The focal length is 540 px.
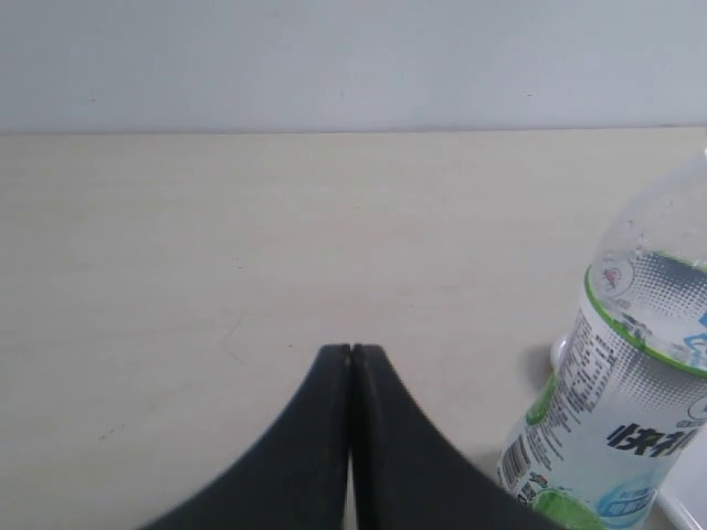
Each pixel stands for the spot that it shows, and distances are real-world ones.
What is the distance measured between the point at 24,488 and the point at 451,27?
54.7 cm

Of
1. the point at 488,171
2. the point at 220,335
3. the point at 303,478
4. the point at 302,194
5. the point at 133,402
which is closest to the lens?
the point at 303,478

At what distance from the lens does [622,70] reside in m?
0.692

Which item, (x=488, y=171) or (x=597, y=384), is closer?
(x=597, y=384)

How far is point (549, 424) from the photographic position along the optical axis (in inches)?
9.55

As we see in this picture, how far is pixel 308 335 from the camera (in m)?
0.364

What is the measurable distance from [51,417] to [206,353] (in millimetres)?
87

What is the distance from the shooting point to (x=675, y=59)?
27.56 inches

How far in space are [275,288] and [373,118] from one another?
0.311 meters

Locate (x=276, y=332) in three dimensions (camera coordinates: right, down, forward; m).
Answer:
(-0.050, 0.062, 0.363)

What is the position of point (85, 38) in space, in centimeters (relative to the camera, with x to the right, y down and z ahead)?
(-24.2, -18.4, 50.1)

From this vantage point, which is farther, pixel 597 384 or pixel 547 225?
pixel 547 225

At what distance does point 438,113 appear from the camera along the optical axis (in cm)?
66.0

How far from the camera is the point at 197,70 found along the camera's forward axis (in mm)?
546

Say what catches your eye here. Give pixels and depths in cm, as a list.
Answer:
- bottle (618, 410): 20.6 cm

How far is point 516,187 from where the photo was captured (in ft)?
1.901

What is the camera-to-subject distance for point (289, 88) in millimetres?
587

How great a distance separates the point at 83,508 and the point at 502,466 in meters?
0.204
